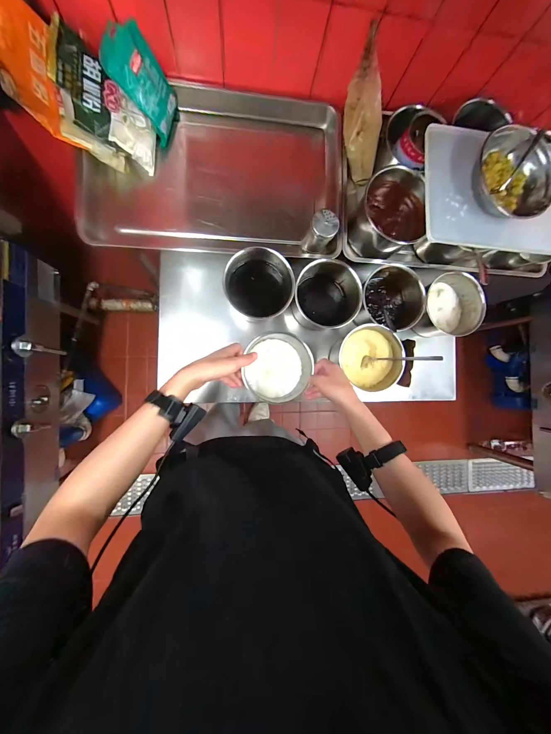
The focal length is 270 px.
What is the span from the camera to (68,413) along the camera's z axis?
1108 mm

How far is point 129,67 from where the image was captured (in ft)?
1.726

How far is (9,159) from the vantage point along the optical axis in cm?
70.7

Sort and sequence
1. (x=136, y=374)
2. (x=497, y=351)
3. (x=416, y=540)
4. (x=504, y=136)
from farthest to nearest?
(x=497, y=351) → (x=136, y=374) → (x=504, y=136) → (x=416, y=540)

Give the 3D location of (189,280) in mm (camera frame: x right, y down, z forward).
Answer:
(-222, -222, 689)

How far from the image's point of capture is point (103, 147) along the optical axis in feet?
1.907

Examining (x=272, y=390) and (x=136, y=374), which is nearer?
(x=272, y=390)

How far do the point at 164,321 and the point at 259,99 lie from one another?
1.983ft

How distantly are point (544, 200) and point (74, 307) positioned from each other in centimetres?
149.7

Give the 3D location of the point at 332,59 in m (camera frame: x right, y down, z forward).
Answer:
(0.122, -0.663, 0.574)

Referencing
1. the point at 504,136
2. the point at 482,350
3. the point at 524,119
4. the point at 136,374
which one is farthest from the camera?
the point at 482,350

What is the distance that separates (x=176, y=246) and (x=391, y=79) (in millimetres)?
635

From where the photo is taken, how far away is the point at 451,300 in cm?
72.8

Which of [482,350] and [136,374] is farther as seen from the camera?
[482,350]

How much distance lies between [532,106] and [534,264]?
44.0 cm

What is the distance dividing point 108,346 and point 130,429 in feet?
3.922

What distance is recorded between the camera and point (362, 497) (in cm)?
45.7

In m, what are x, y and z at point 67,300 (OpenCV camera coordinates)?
(-0.803, -0.256, 1.032)

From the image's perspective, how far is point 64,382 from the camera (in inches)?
41.42

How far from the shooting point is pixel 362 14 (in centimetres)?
51.8

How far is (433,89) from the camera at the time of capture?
2.123 ft

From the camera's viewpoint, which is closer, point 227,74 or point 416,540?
point 416,540

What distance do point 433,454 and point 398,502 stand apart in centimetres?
169.6
